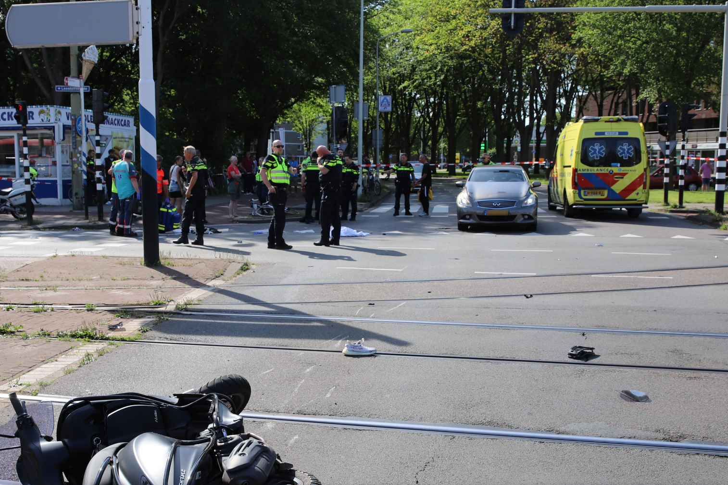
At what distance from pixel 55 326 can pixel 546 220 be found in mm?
16048

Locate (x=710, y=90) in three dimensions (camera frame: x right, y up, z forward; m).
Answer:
(16.98, 7.42, 42.57)

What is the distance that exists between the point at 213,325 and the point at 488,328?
2.73 meters

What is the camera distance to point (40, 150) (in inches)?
1091

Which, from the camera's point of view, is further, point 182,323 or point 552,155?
point 552,155

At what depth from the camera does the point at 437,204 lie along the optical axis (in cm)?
2937

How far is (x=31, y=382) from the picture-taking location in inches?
239

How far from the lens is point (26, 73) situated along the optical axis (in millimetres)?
37731

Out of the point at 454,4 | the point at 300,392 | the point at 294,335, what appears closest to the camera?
the point at 300,392

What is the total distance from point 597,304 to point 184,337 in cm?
477

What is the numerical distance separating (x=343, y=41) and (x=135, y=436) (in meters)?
36.4

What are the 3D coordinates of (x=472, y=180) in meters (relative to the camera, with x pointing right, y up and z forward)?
(2.54, 1.45, 19.96)

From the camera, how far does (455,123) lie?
6644 cm

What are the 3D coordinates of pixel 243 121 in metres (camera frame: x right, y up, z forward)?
(-6.37, 6.37, 44.66)

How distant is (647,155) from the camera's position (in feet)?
70.9

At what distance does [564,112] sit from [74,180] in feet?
115

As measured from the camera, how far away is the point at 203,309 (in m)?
9.25

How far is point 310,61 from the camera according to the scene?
3773 cm

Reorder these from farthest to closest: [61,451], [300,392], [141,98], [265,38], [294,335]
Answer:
[265,38] > [141,98] > [294,335] > [300,392] > [61,451]

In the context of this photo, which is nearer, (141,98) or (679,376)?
(679,376)

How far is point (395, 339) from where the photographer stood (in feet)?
25.6

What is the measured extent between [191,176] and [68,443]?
12803mm

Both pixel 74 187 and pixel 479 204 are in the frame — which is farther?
pixel 74 187
